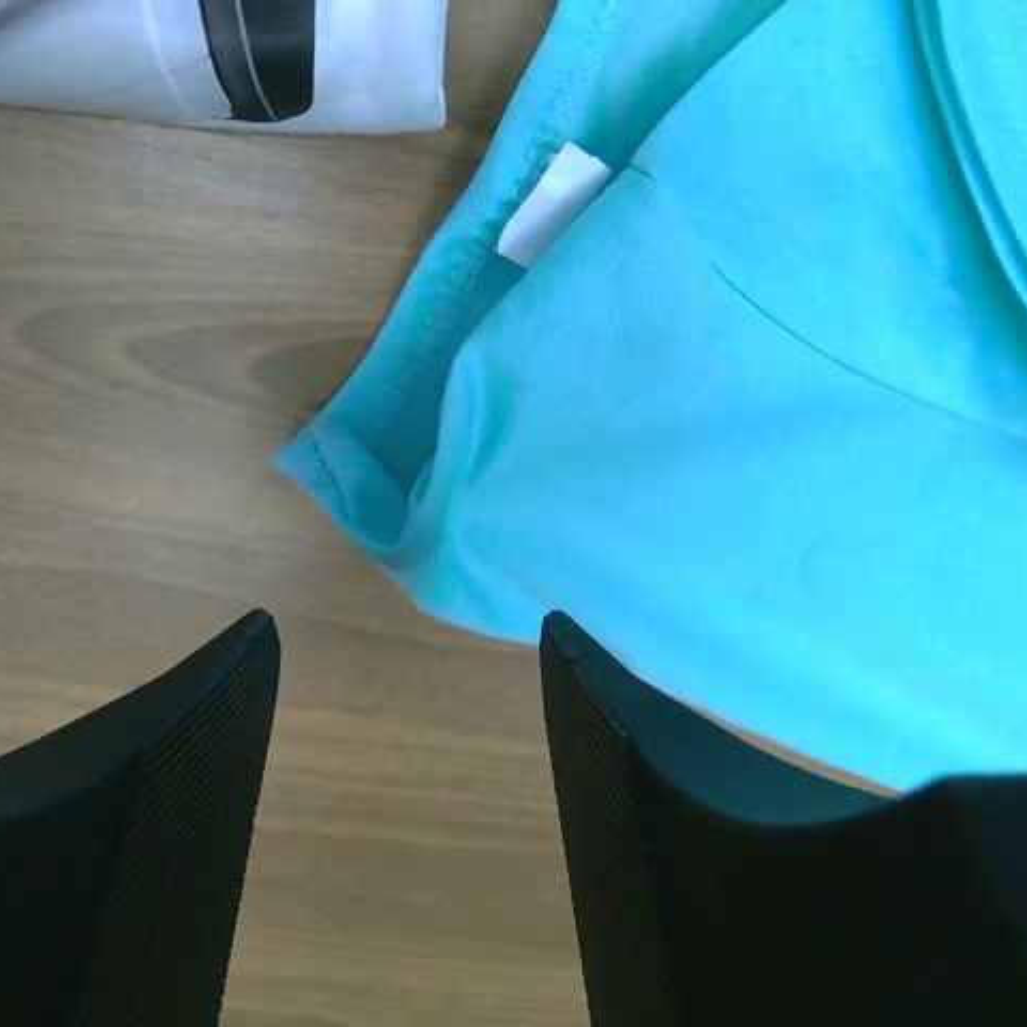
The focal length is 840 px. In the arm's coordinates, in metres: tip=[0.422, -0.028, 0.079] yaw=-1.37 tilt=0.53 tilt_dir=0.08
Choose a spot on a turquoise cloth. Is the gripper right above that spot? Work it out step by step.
Turquoise cloth: pixel (784, 426)
Where the gripper would land: (397, 539)
Error right in the picture ≈ 0.091 m
Error up in the picture ≈ 0.022 m
Picture right, in the arm's axes = (cos(yaw), sin(yaw)) = (cos(-1.37), sin(-1.37)) = (0.199, -0.980)
Picture up, in the arm's axes = (-sin(yaw), cos(yaw)) = (0.980, 0.199)
Move = error right * picture right + error up * picture up = 0.091 * (0.199, -0.980) + 0.022 * (0.980, 0.199) = (0.040, -0.085) m
Target = tip + move = (0.422, -0.028) + (0.040, -0.085) = (0.462, -0.113) m
Distance to move = sqrt(0.040^2 + (-0.085)^2) = 0.094 m
Lined up (within 0.02 m)? 0.094 >= 0.02, so no
